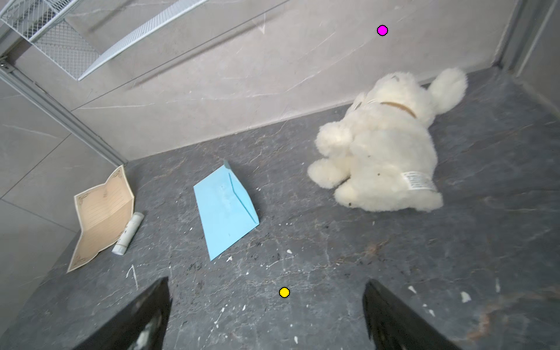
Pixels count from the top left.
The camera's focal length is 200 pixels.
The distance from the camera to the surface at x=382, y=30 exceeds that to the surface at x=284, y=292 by 11cm.
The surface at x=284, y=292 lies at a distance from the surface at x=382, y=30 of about 49cm.
